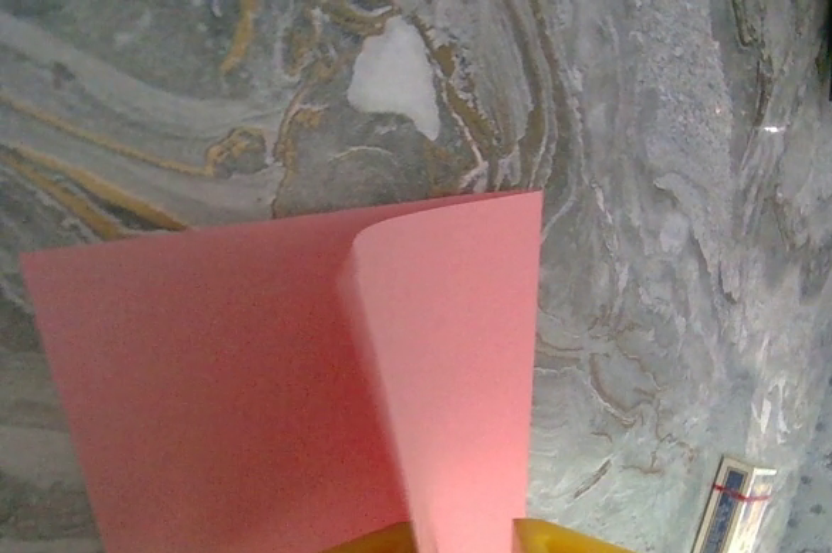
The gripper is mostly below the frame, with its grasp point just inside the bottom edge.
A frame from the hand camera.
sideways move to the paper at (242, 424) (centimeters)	3.7 to the left
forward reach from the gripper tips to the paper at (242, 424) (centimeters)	0.6
